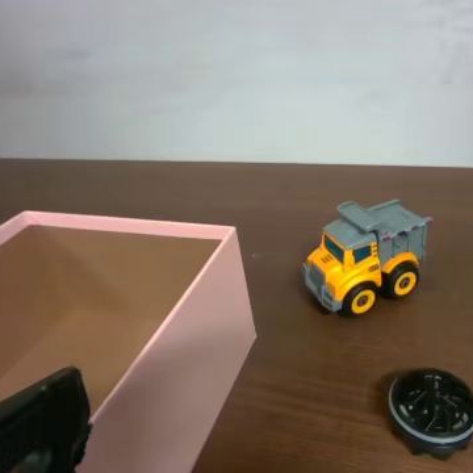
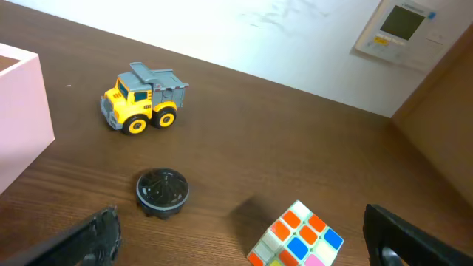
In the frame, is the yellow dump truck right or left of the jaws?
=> left
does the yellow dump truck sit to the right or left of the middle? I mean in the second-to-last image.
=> right
